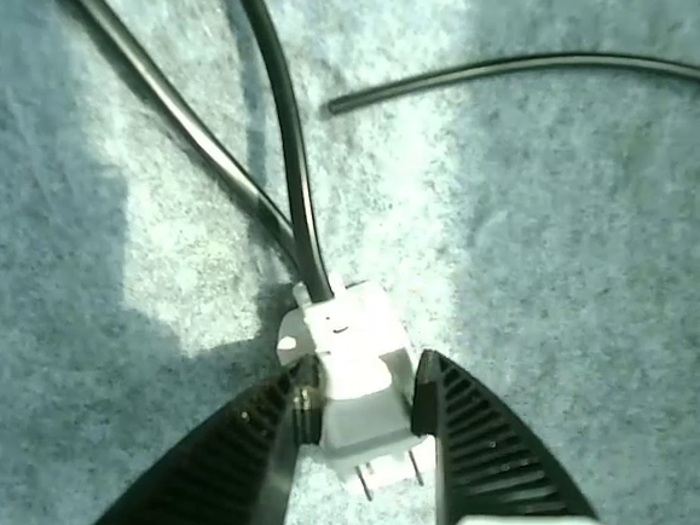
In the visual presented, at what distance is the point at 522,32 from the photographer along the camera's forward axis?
122 millimetres

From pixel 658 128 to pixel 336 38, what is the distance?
3.21 inches

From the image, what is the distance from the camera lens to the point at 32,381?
5.73 inches

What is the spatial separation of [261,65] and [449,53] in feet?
0.14

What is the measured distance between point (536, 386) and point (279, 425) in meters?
0.09

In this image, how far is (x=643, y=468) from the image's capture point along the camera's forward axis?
0.572ft

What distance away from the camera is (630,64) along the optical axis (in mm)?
125

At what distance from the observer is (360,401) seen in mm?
122

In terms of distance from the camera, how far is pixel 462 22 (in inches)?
4.74

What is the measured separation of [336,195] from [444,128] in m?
0.03

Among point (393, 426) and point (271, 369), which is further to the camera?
point (271, 369)

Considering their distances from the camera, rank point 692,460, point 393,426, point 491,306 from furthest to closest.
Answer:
point 692,460 → point 491,306 → point 393,426

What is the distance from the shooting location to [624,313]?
15.2cm

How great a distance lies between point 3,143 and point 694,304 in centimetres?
18.1

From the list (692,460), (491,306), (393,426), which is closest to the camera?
(393,426)

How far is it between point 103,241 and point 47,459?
69 millimetres

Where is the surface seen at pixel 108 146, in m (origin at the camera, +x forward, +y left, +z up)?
(0.125, 0.054, 0.026)

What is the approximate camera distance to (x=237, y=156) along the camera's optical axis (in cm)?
12.8

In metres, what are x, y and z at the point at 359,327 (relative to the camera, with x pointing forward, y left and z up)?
(0.122, -0.002, -0.015)

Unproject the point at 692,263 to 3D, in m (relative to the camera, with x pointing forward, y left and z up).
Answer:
(0.148, -0.094, 0.000)

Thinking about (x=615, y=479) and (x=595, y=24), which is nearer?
(x=595, y=24)

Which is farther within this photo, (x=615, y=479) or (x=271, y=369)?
(x=615, y=479)

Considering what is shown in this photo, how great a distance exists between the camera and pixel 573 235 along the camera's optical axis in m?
0.14
